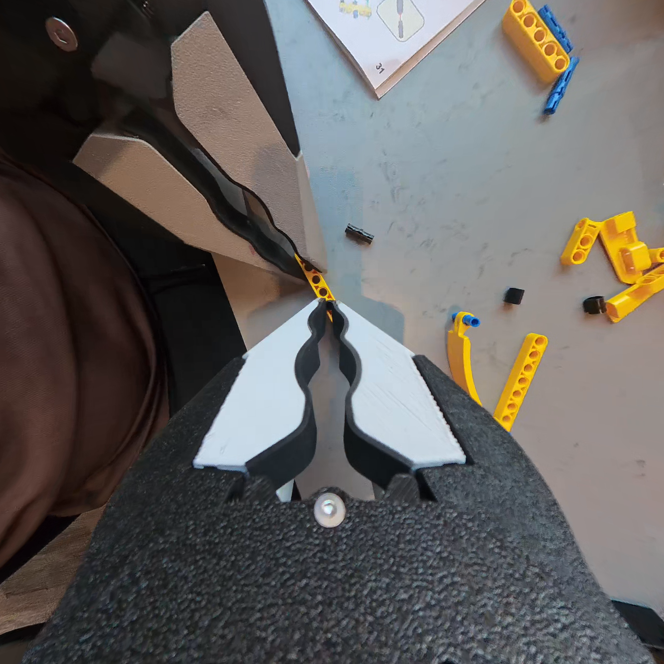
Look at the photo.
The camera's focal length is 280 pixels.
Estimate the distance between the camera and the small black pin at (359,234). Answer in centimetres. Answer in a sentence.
The camera is 15.3 cm from the small black pin at (359,234).
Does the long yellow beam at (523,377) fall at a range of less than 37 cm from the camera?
yes
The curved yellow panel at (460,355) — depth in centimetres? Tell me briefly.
About 14.6 cm from the camera.
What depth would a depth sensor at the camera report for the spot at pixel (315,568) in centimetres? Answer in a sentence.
The camera is 4.4 cm from the spot at pixel (315,568).
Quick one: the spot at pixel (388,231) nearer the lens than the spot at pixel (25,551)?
yes
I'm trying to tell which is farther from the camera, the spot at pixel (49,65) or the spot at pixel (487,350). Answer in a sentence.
I'd go with the spot at pixel (487,350).
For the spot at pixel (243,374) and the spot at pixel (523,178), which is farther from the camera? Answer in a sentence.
That's the spot at pixel (523,178).
